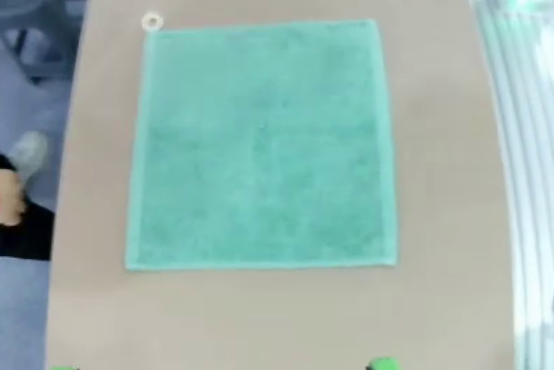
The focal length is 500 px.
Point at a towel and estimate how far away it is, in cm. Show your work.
Location: (263, 146)
Opposite edges: (135, 148), (392, 142)
Span in the image = sqrt((392 - 135)^2 + (148 - 142)^2) = 257 px
Real span: about 33.9 cm
Depth = focal length * real span / span in the image = 500 * 33.9 / 257 = 66.0 cm
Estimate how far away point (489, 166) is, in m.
0.587
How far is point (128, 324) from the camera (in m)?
0.616
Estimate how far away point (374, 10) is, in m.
0.655
